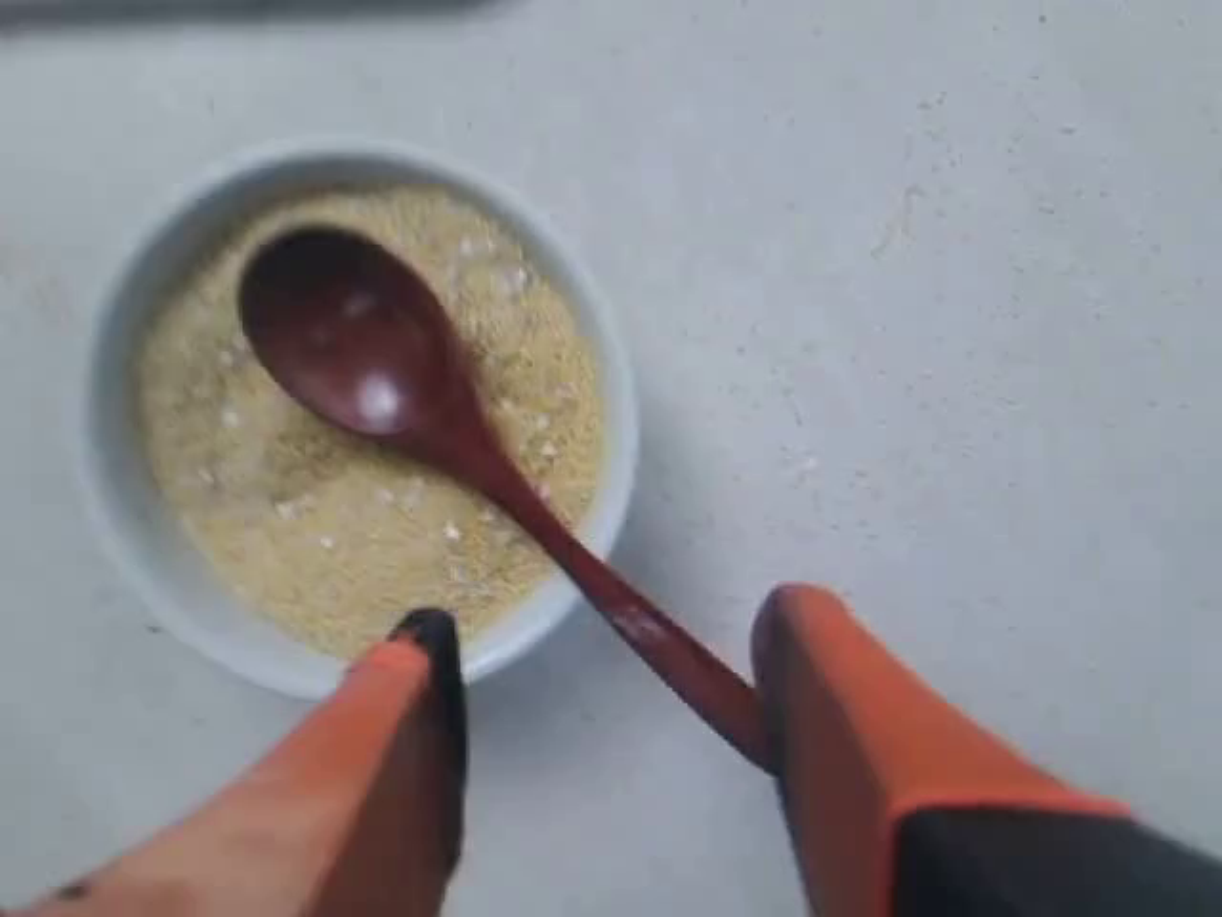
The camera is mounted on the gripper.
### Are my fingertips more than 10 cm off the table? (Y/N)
Y.

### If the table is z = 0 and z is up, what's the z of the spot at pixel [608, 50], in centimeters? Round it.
Around 0 cm.

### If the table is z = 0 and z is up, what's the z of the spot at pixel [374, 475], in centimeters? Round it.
Around 4 cm.

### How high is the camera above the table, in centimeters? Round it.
Around 28 cm.

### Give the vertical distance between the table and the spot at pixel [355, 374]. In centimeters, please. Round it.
Around 6 cm.

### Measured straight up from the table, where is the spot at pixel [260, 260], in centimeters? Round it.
Around 6 cm.

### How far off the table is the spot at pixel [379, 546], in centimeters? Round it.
Around 5 cm.

